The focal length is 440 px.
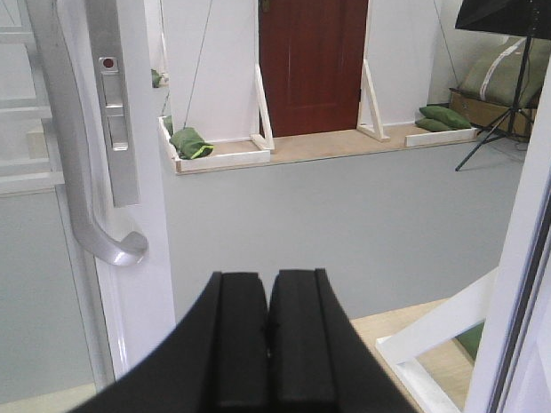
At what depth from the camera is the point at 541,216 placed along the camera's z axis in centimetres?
72.7

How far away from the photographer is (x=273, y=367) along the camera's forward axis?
0.082 metres

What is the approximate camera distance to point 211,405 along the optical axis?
0.074m

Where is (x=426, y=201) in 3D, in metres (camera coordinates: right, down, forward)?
(0.837, -0.031, 2.467)

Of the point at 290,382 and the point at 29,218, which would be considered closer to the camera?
the point at 290,382

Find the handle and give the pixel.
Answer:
(77, 174)

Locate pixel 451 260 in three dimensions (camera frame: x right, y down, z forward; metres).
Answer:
(0.755, 0.232, 1.927)

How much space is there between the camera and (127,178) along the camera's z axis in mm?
460

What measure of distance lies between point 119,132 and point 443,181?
2.585 metres

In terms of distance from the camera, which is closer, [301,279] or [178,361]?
[178,361]

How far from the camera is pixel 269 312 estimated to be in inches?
3.93

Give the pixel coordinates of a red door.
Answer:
(313, 58)

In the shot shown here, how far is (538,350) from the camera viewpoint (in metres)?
0.825

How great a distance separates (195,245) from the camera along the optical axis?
1.998 meters

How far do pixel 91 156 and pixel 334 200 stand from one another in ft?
6.845

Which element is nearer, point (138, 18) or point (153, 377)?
point (153, 377)

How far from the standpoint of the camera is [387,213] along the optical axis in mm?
2320

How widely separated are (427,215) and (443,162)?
0.868 m
